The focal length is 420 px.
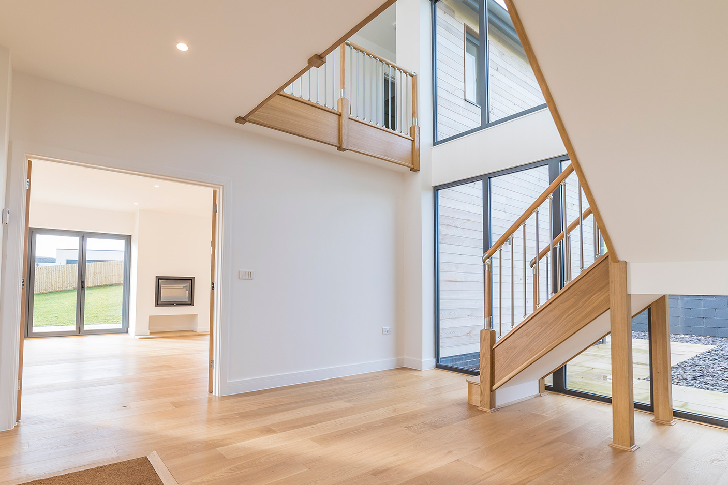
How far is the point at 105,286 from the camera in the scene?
8034 mm

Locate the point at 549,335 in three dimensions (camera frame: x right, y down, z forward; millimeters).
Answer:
(1315, 685, 3212)

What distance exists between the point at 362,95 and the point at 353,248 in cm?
190

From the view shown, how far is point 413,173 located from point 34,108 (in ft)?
12.8

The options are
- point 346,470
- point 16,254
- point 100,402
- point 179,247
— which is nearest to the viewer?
point 346,470

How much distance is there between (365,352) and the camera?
4859mm

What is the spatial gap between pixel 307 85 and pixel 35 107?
2.86 meters

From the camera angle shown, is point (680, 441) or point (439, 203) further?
point (439, 203)

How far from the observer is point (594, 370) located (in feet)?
13.3

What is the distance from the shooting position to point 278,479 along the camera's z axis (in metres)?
2.10

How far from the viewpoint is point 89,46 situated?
2.61 m

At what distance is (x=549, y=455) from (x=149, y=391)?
3.29 meters

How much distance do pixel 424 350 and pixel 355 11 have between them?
3.73m

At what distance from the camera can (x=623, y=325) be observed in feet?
9.36

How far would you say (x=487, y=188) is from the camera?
192 inches

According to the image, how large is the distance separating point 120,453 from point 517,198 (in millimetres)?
4302

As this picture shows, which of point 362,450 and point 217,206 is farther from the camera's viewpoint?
point 217,206

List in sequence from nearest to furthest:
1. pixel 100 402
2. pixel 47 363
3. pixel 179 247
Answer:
pixel 100 402 → pixel 47 363 → pixel 179 247

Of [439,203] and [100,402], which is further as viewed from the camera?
[439,203]

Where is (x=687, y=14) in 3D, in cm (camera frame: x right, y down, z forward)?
(115, -82, 175)

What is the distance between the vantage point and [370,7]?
8.03 ft

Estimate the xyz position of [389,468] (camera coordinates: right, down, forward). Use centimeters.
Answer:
(13, 126, 230)

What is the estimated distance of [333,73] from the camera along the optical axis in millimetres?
5238
